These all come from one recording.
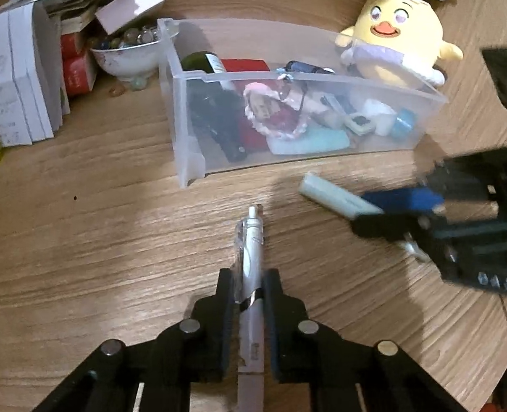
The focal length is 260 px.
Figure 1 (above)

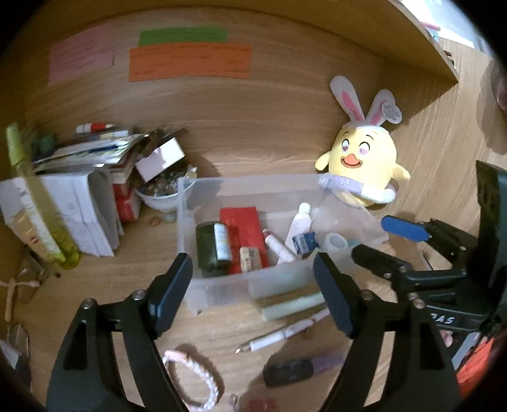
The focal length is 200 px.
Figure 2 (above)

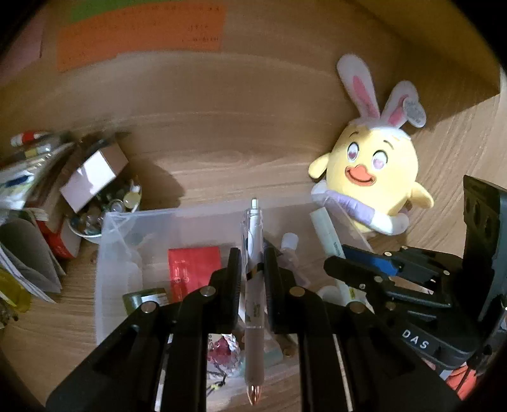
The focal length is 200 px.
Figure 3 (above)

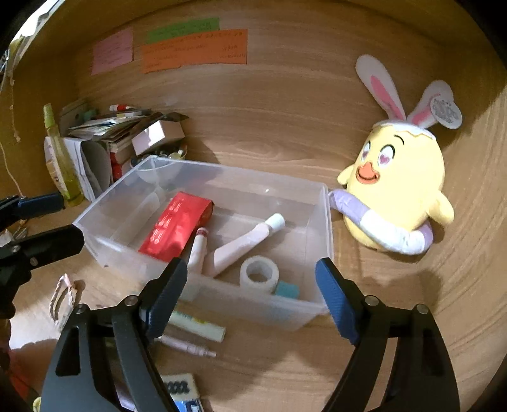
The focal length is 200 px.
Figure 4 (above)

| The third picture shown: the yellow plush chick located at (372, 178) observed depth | 22.6 cm |
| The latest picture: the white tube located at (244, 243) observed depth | 22.7 cm |
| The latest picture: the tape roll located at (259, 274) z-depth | 20.0 cm |
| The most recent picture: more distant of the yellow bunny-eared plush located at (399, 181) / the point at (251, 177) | the point at (251, 177) |
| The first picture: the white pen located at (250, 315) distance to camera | 10.7 cm |
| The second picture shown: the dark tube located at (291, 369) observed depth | 12.9 cm |
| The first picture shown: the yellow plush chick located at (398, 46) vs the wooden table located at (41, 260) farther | the yellow plush chick |
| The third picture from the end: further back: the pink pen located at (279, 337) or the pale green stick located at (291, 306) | the pale green stick |
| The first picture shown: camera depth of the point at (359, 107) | 16.7 cm |
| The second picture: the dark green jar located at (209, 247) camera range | 20.8 cm |
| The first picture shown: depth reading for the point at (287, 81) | 12.9 cm |
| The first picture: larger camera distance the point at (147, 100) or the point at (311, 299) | the point at (147, 100) |
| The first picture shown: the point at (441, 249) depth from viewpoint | 10.3 cm |
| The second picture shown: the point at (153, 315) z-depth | 6.4 cm |
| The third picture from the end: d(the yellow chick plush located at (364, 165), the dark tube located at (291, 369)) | 34.0 cm |
